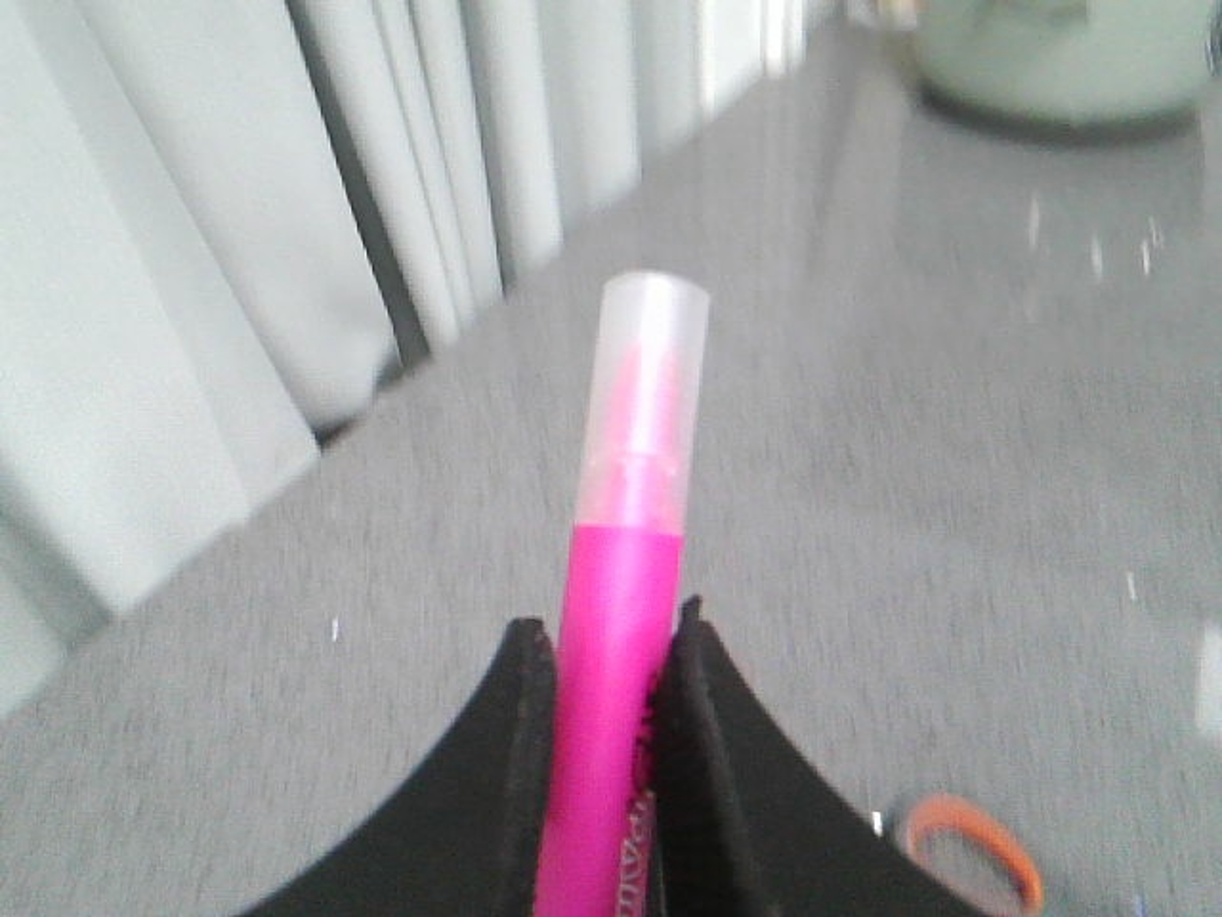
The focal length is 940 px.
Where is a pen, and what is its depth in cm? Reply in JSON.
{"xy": [625, 545], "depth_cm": 10.7}
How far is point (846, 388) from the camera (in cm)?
52.1
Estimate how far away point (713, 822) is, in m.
0.074
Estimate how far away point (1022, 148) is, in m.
0.729
